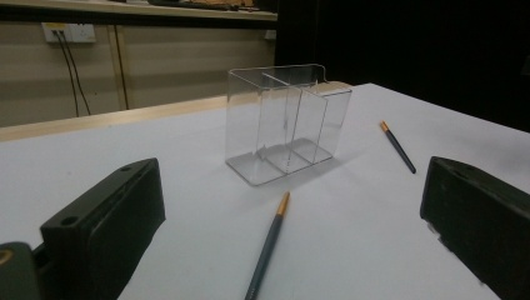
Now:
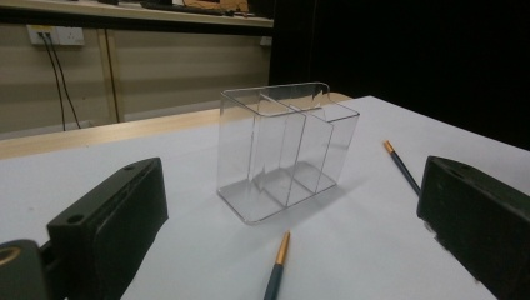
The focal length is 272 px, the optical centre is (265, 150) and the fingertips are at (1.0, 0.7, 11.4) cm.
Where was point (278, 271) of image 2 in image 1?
[278, 220]
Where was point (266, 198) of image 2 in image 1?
[269, 166]
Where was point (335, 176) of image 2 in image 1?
[331, 150]
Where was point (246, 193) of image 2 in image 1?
[251, 161]
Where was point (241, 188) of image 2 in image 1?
[247, 157]
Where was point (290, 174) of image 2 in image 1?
[289, 144]
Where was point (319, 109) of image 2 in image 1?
[314, 86]
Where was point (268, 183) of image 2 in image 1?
[269, 150]
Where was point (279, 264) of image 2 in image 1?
[279, 214]
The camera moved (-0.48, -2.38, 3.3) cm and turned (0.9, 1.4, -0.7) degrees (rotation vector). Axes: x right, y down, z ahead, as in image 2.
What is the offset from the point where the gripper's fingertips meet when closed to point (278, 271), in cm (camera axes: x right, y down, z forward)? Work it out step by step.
Match in image 1: (278, 220)
Lens distortion: small
Corrected for the turn = (278, 220) rotated by (-0.9, -1.4, 0.7) degrees = (271, 225)
Disparity in y = 225 - 271 = -46 px
Pixels from centre = 225 - 150 = 75 px
Depth = (focal length * move down - pixels from centre * move ahead) / disparity = (272 * (-2.38) - 75 * 3.3) / (-46) = (-647.36 - 247.5) / (-46) = -894.86 / (-46) = 19.5 cm
Right of the camera = (x - centre x) * depth / focal length = (278 - 265) * 19.5 / 272 = 0.9 cm
Down from the camera = (y - centre y) * depth / focal length = (271 - 150) * 19.5 / 272 = 8.7 cm
From the fingertips = (right, down, depth) - fingertips = (0.9, 8.7, 19.5) - (1.0, 0.7, 11.4) = (-0.1, 8.0, 8.1) cm
Between the fingers? no
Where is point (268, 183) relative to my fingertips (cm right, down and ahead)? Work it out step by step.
Match in image 1: (269, 150)
Lens distortion: small
Corrected for the turn = (269, 150) rotated by (-0.9, -1.4, 0.7) degrees = (262, 154)
Disparity in y = 154 - 183 = -29 px
Pixels from centre = 154 - 150 = 4 px
Depth = (focal length * move down - pixels from centre * move ahead) / disparity = (272 * (-2.38) - 4 * 3.3) / (-29) = (-647.36 - 13.2) / (-29) = -660.56 / (-29) = 22.8 cm
Right of the camera = (x - centre x) * depth / focal length = (268 - 265) * 22.8 / 272 = 0.3 cm
Down from the camera = (y - centre y) * depth / focal length = (183 - 150) * 22.8 / 272 = 2.8 cm
From the fingertips = (right, down, depth) - fingertips = (0.3, 2.8, 22.8) - (1.0, 0.7, 11.4) = (-0.7, 2.1, 11.4) cm
Between the fingers? no
